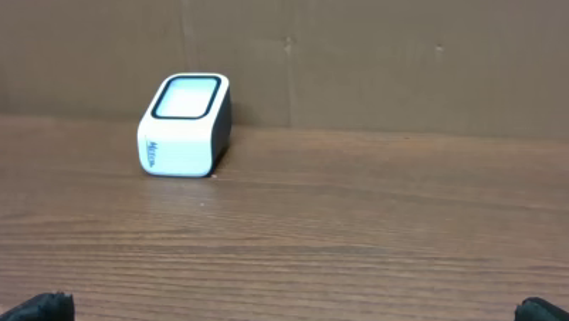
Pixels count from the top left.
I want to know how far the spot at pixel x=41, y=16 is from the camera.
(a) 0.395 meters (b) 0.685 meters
b

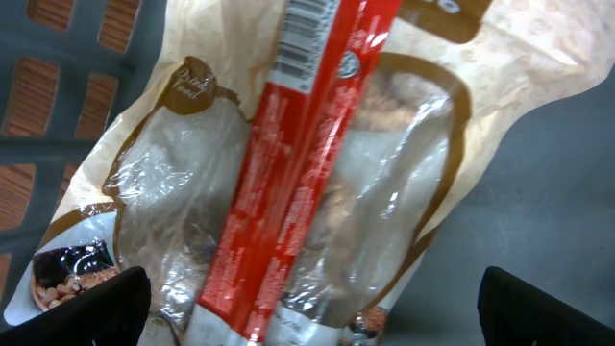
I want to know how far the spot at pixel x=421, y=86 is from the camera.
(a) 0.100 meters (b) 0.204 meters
a

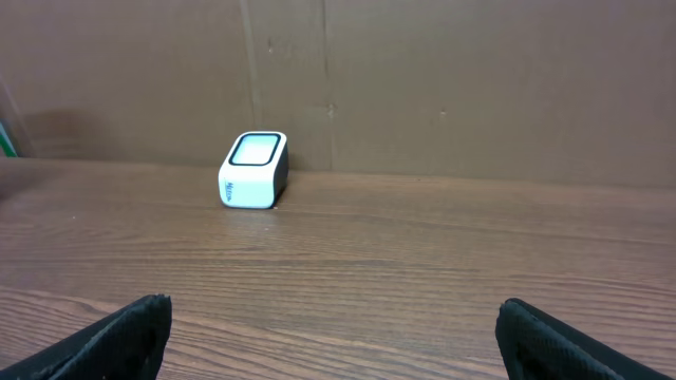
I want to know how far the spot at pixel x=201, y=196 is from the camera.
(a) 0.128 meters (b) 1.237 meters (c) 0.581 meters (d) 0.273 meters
c

